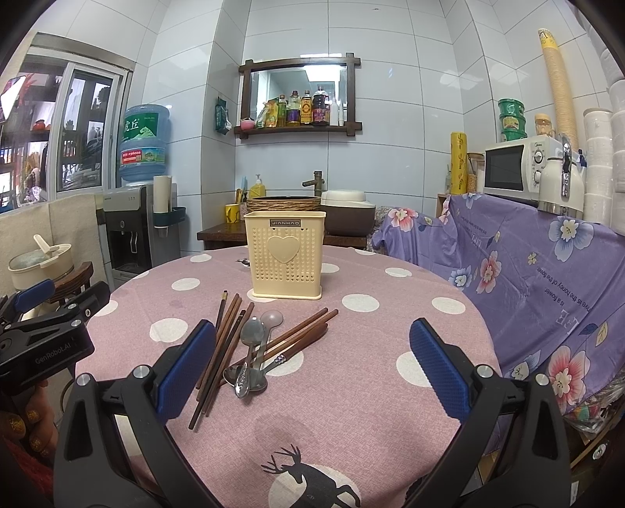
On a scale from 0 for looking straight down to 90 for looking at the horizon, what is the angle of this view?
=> Approx. 74 degrees.
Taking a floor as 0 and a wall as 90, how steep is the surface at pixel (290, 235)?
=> Approx. 89 degrees.
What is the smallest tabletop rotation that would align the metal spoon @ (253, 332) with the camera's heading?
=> Approx. 1 degree.
